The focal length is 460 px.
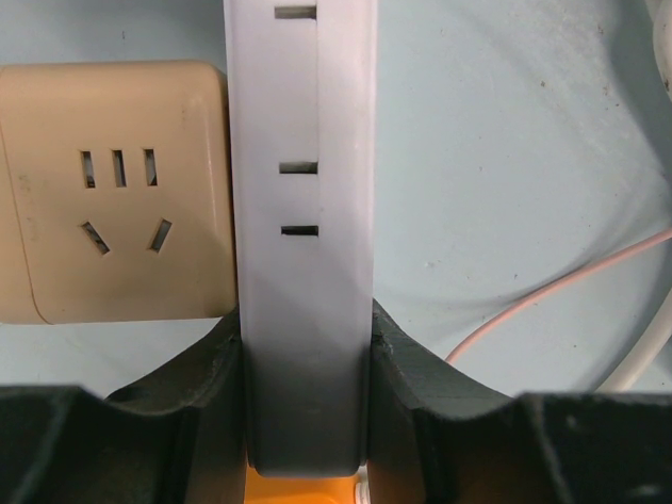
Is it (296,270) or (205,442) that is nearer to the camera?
(205,442)

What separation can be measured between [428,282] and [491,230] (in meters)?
0.031

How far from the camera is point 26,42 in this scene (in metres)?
0.180

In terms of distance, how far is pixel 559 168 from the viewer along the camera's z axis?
16.3 centimetres

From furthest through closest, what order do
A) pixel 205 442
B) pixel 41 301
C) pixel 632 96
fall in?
pixel 632 96 → pixel 41 301 → pixel 205 442

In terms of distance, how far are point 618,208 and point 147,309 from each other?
157mm

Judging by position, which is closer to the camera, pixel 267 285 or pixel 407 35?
pixel 267 285

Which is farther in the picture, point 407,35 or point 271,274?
point 407,35

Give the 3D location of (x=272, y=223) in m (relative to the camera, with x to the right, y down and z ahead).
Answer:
(-0.013, -0.006, 0.095)

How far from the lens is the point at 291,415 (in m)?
0.107

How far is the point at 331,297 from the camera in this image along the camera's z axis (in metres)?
0.100

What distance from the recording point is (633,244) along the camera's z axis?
0.166 m

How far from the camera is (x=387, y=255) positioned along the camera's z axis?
181 millimetres

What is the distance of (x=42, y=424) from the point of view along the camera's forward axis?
34 mm

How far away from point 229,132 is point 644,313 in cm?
16.4

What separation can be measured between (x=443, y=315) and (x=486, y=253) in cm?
3.0

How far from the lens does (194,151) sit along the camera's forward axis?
9.1 cm

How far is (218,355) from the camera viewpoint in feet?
0.307

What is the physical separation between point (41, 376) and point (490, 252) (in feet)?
0.735

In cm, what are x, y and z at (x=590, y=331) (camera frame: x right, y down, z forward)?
(9.7, 3.0, 17.7)

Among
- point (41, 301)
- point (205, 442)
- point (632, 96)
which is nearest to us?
point (205, 442)

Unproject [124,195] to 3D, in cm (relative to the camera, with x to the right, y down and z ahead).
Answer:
(-4.4, -1.2, 9.2)

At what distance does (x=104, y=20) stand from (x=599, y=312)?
220 mm
